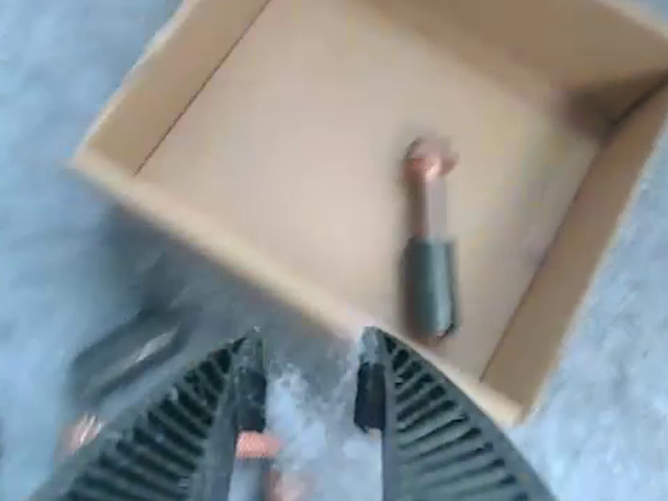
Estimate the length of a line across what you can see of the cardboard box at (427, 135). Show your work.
Real size ≈ 15.7 cm
Endpoints: (185, 0), (610, 238)
Size in pixels = √((610 − 185)² + (238 − 0)²) = 487 px
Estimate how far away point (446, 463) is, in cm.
8.7
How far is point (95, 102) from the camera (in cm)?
24.9
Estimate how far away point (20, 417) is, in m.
0.215
